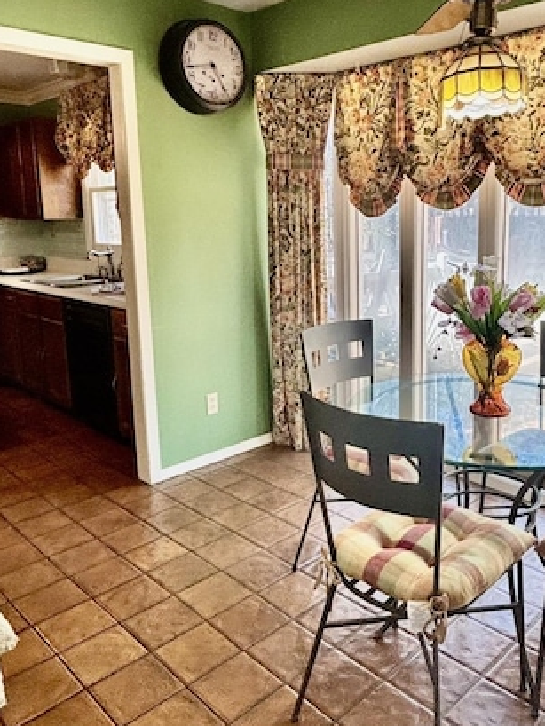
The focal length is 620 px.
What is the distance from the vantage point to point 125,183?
123 inches

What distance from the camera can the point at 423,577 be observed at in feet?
5.32

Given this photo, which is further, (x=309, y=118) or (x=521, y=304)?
(x=309, y=118)

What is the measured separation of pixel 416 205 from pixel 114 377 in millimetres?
2056

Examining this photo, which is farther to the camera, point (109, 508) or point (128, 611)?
point (109, 508)

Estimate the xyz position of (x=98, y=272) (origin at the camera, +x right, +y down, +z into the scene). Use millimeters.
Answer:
(-1312, -731, 5024)

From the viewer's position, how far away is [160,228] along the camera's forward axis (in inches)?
129

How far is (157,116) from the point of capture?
314cm

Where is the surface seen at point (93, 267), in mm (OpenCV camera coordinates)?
(-1394, -796, 5177)

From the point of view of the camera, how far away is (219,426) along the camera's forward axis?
3716mm

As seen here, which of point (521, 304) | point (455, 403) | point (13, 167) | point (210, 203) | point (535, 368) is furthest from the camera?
point (13, 167)

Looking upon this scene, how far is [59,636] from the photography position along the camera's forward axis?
92.3 inches

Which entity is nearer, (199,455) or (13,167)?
(199,455)

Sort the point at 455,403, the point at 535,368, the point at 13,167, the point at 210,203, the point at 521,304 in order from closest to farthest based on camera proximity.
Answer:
the point at 521,304, the point at 455,403, the point at 535,368, the point at 210,203, the point at 13,167

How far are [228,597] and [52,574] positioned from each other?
76cm

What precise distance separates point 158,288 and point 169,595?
1.53 meters

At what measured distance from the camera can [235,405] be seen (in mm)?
3772

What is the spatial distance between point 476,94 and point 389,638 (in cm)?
179

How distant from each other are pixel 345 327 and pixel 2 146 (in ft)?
12.5

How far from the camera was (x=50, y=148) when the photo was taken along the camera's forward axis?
190 inches

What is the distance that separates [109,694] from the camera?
205cm

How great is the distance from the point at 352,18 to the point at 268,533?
2434 mm

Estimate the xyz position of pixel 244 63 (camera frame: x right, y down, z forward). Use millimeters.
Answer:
(-141, -1668, 3364)
